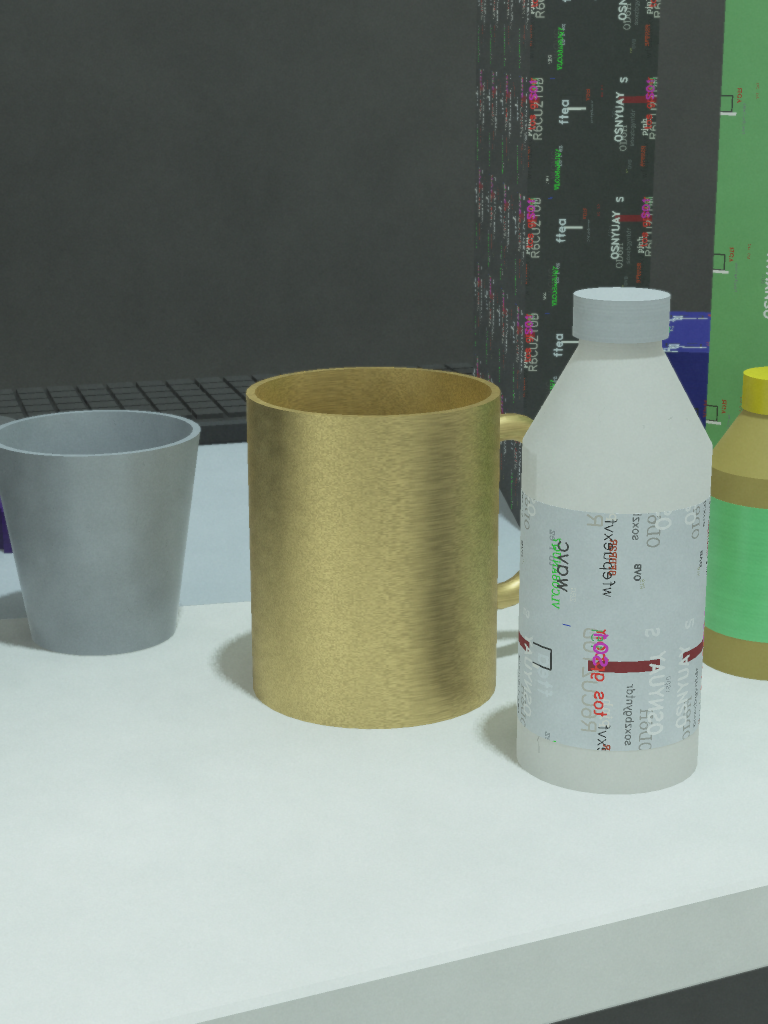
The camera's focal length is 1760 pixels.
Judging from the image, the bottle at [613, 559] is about 16.0 centimeters long.
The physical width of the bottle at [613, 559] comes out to 5.9 centimeters.
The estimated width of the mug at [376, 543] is 8.8 centimeters.
